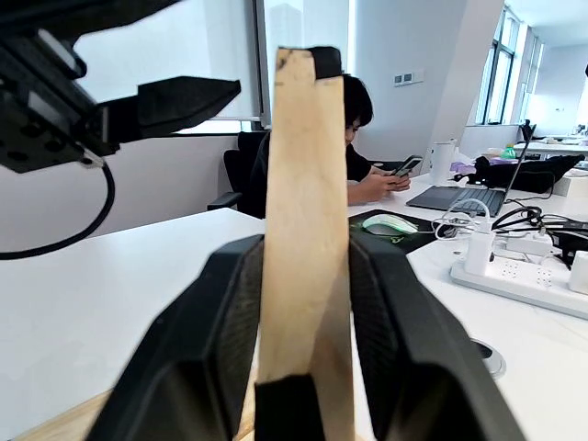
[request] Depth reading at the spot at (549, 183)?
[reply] Somewhere near 97.4 centimetres.
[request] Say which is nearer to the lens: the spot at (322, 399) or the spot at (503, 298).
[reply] Closer: the spot at (322, 399)
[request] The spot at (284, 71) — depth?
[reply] Looks like 10.9 centimetres.
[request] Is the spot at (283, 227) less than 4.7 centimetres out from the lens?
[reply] No
